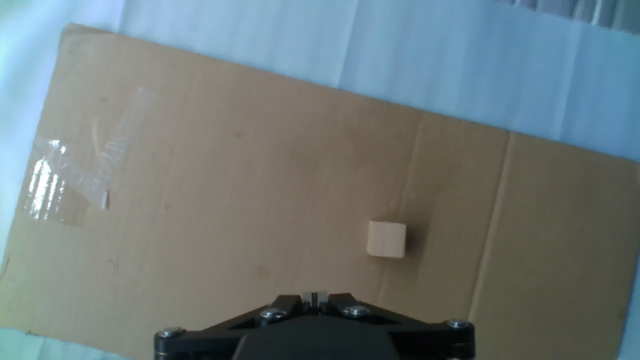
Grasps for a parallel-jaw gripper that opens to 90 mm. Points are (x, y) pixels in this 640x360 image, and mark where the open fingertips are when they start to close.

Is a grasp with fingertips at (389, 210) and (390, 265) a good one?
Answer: Yes

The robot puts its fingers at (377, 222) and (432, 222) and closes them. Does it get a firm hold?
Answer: No

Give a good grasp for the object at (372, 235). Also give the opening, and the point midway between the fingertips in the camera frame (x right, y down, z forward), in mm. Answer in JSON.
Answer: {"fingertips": [[356, 236], [411, 240]], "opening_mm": 51, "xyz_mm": [57, 58, 420]}

